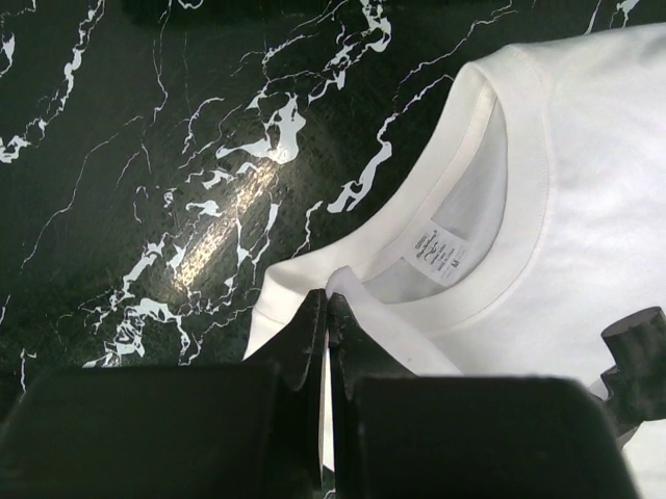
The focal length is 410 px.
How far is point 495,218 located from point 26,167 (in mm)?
289

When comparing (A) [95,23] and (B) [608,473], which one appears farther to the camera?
(A) [95,23]

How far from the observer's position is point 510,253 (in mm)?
238

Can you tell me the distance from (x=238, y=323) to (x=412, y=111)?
0.548 feet

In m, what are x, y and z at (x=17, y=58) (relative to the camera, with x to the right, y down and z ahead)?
(-0.188, -0.115, 0.238)

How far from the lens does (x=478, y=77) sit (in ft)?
0.725

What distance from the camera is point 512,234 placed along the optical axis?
0.774 ft

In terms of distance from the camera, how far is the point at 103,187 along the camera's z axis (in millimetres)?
250

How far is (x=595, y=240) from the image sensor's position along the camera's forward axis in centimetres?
23.4

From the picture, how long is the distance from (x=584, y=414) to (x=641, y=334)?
0.888 feet

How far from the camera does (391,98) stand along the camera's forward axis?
22.7 centimetres

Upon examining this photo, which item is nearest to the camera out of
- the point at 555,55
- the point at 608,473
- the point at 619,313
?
the point at 608,473

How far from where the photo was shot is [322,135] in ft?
0.767

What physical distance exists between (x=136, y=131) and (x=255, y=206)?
3.30 inches

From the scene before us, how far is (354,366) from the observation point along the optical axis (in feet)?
0.271

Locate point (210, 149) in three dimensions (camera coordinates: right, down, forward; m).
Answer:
(-0.073, -0.062, 0.240)

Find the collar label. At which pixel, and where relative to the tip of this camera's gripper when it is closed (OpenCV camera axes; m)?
[442, 250], offset (0.065, -0.021, 0.089)

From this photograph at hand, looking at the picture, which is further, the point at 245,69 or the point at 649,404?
the point at 649,404
